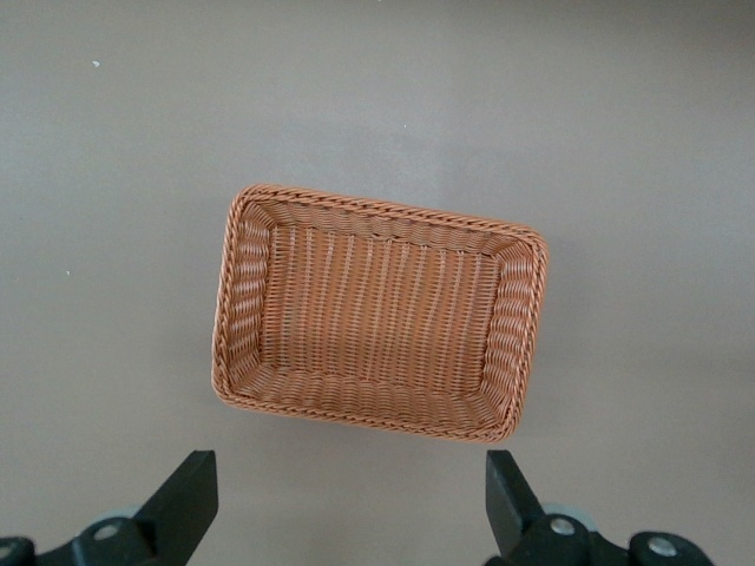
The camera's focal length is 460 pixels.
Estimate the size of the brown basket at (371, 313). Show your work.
Real size ≈ 34.0 cm
Edge pixels: (220, 290), (533, 339)
Apparent size = √((533 - 220)² + (339 - 290)²) = 317 px
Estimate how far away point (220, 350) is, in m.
0.504
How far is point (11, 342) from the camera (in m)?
0.565
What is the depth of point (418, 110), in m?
0.537
